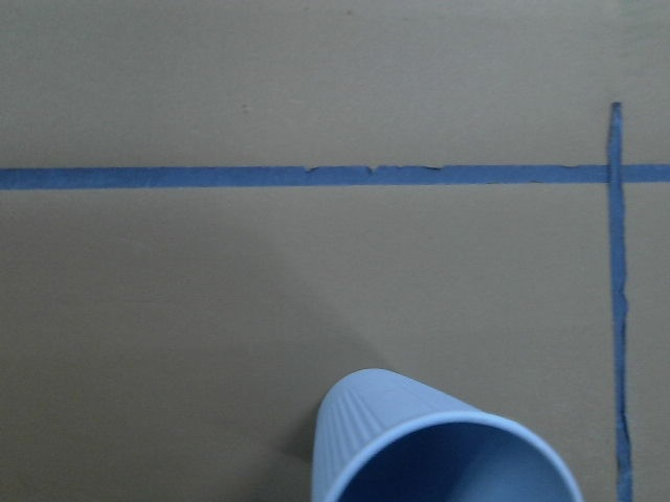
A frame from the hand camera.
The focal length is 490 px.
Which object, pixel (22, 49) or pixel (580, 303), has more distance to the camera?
pixel (580, 303)
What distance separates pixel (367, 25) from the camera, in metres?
0.244
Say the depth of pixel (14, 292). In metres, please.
0.221
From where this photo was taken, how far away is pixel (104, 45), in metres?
0.226
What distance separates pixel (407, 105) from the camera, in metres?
0.246
